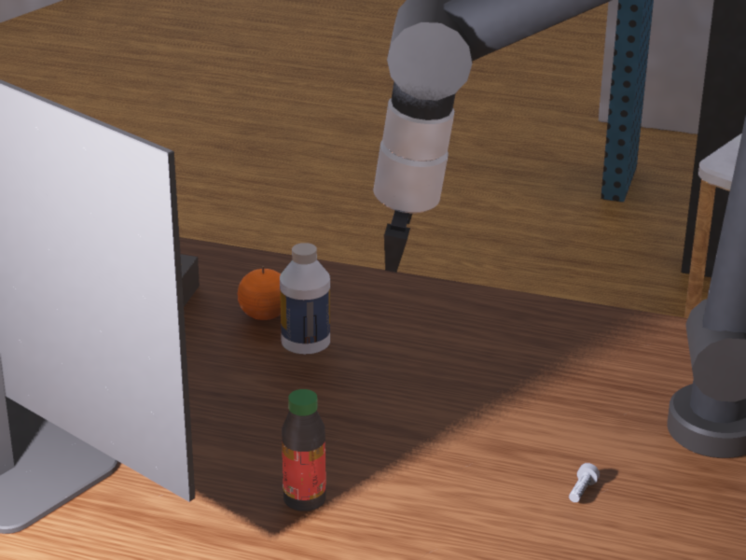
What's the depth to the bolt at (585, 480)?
That's 176 cm.
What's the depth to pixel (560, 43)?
That's 476 cm.
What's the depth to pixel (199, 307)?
That's 209 cm.
